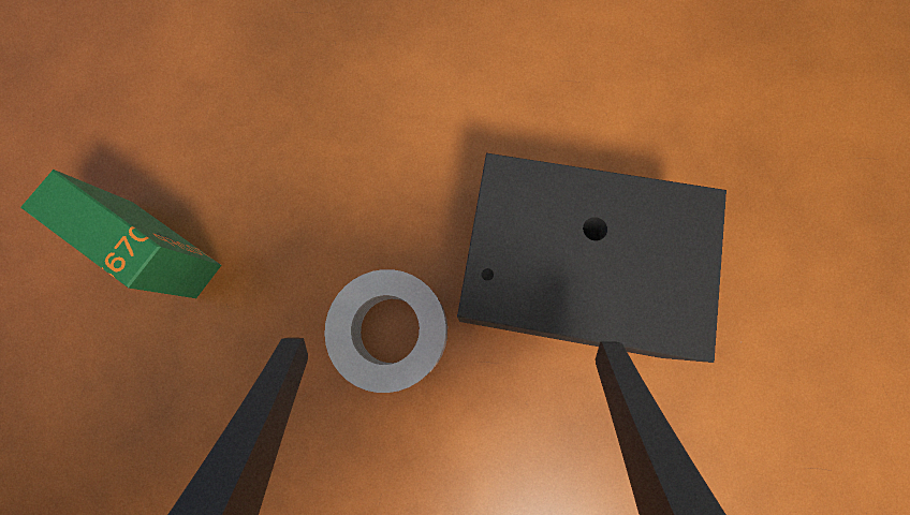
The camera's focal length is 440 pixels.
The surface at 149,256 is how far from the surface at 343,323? 0.085 m
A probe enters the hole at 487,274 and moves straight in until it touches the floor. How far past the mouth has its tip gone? 0.004 m
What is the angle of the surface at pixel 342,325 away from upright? 90 deg
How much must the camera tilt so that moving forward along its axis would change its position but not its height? 79 deg
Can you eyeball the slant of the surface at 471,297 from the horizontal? 0 deg
